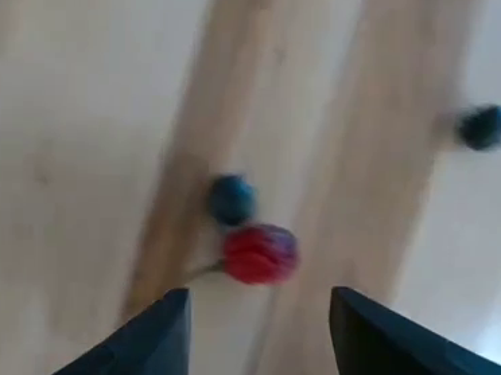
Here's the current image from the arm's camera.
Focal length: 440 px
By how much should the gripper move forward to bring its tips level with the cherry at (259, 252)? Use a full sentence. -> The approach-axis offset between the TCP and the cherry at (259, 252) is 1.8cm.
